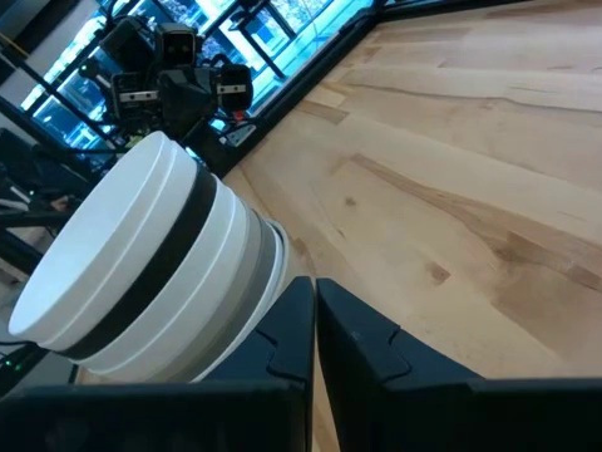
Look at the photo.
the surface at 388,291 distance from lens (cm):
29.5
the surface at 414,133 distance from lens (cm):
40.8
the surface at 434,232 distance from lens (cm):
30.3
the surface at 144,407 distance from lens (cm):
3.4
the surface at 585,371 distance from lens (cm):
18.8
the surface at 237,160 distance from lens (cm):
73.1
